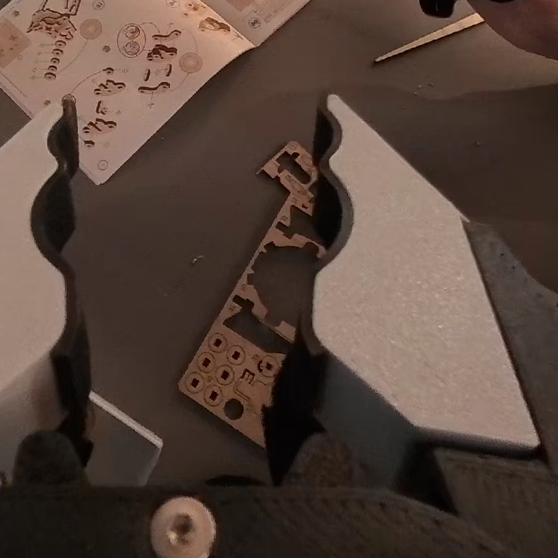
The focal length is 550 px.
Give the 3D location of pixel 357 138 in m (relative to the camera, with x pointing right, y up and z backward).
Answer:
(0.016, 0.030, -0.113)

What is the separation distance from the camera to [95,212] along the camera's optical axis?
32.2 cm

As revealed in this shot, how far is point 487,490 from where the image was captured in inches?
2.64

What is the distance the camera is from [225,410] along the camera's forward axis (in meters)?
0.320

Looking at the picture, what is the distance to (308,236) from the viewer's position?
0.348 metres

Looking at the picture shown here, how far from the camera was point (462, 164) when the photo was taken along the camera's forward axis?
1.247ft

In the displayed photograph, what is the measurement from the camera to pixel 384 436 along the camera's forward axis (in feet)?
0.239

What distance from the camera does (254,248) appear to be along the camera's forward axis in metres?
0.339

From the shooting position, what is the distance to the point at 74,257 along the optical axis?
31.4 centimetres

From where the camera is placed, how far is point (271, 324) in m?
0.334
